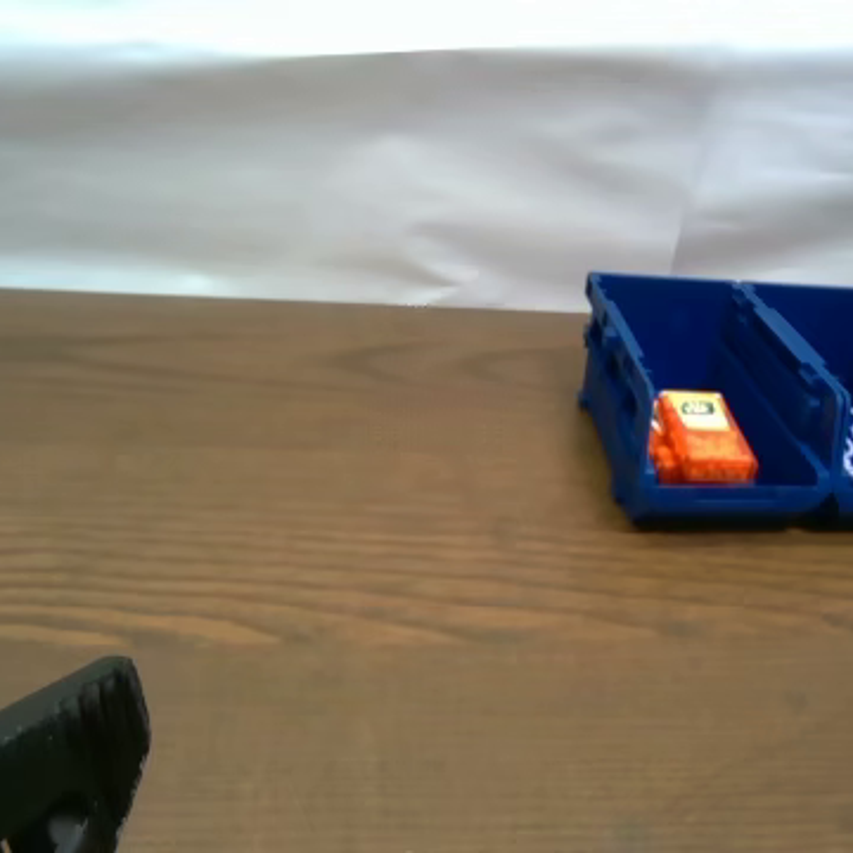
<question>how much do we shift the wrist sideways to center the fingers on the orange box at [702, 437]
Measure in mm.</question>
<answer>85 mm to the right</answer>
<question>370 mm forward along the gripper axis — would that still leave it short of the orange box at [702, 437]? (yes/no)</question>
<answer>No</answer>
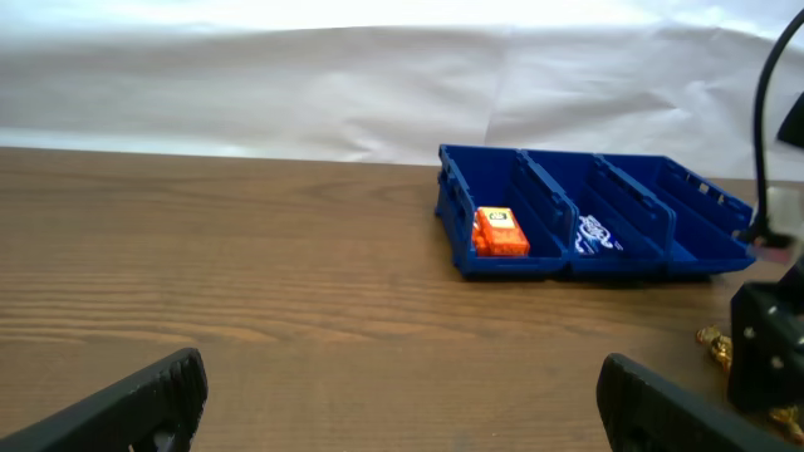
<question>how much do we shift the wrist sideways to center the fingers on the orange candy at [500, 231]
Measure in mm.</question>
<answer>85 mm to the right</answer>
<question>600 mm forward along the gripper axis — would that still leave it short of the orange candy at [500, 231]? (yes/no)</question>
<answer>No</answer>
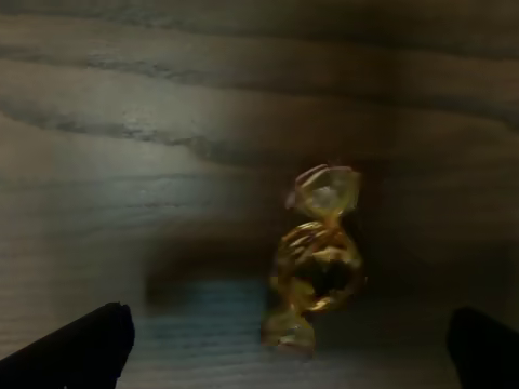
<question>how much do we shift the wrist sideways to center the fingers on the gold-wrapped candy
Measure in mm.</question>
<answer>7 mm to the right</answer>
